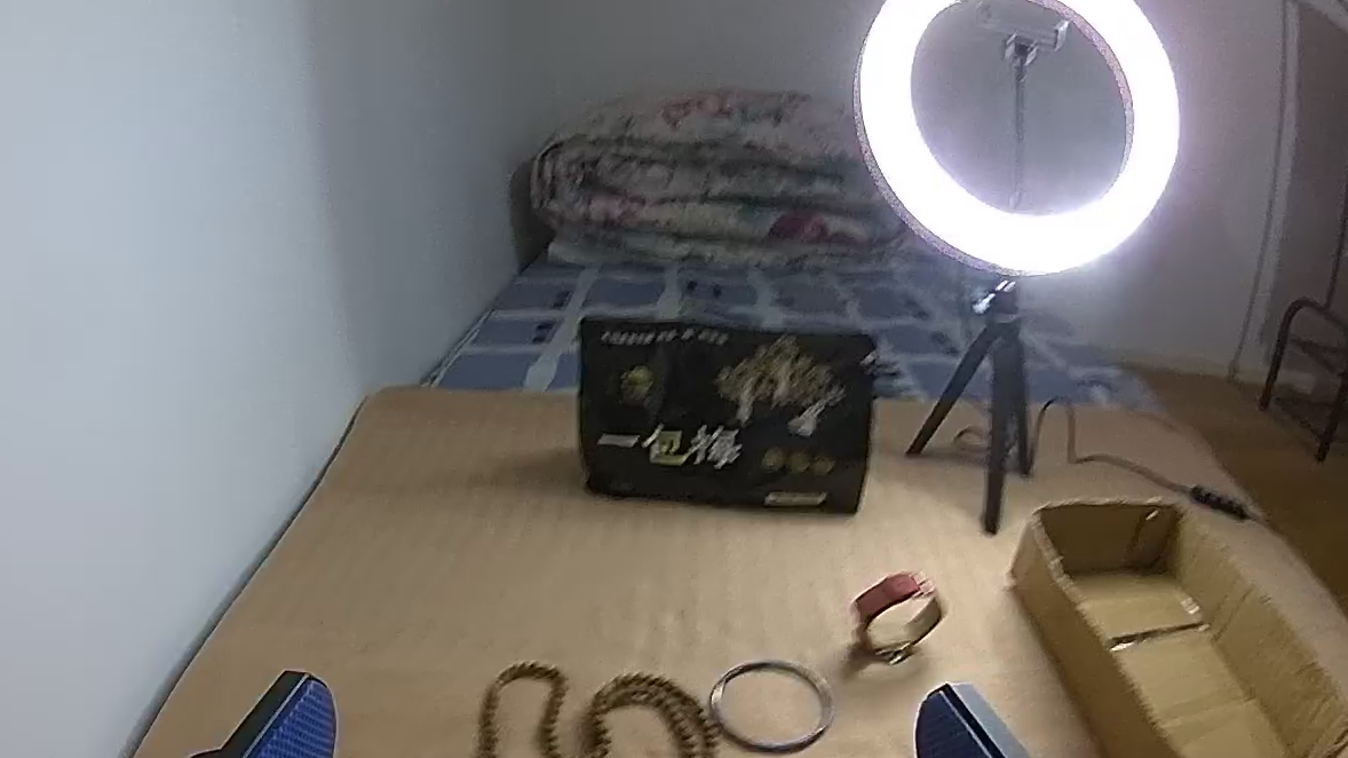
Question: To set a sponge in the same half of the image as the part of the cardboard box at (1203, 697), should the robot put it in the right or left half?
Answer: Right

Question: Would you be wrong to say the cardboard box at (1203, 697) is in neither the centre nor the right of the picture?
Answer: Yes

